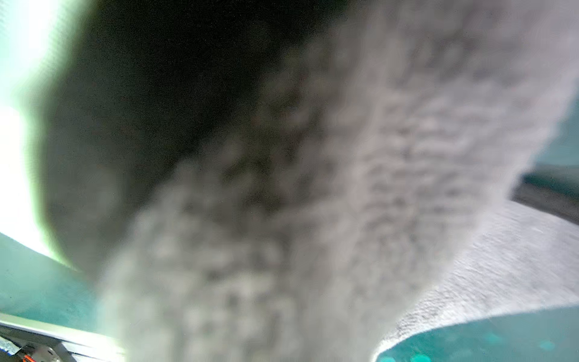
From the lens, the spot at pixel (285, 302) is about 2.1 in away.
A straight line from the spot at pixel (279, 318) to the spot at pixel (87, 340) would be 16.0 in long.
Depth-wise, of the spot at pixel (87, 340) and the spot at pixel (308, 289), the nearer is the spot at pixel (308, 289).
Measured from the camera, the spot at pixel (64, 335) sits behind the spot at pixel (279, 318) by 9.4 in.
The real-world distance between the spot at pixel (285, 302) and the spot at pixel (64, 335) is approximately 17.3 in.
